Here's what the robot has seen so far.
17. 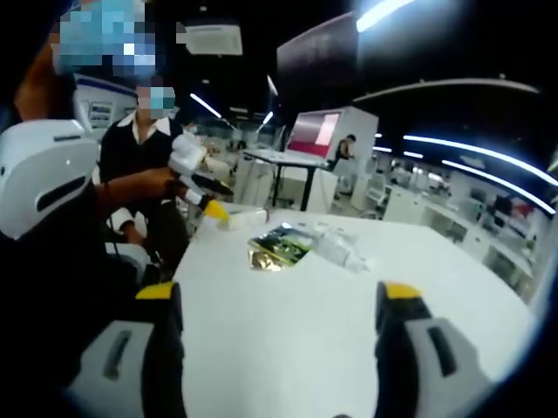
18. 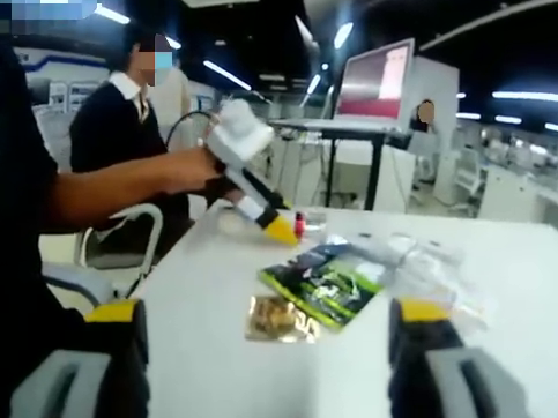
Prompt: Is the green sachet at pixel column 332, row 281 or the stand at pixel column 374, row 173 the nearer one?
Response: It's the green sachet.

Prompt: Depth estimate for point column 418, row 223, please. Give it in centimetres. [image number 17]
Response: It's 207.9 cm away.

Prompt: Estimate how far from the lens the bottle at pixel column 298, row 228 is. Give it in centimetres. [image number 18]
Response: 34.2 cm, roughly.

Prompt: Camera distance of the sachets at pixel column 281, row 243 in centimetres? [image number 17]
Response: About 42.0 cm.

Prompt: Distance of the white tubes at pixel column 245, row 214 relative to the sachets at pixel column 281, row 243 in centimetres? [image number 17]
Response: About 11.9 cm apart.

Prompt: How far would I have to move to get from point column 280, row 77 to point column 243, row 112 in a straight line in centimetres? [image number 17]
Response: Close to 433.4 cm.

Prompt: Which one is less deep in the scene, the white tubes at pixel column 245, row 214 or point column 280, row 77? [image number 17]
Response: The white tubes at pixel column 245, row 214.

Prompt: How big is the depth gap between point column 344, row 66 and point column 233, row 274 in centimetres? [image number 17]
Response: Just about 22.9 cm.

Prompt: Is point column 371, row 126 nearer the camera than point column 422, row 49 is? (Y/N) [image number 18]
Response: Y.

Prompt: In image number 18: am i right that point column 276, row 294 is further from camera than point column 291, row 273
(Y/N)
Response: N.

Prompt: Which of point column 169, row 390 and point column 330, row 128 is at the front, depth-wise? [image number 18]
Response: Point column 169, row 390 sits closer.

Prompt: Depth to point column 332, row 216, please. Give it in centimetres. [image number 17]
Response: 68.7 cm from the camera.

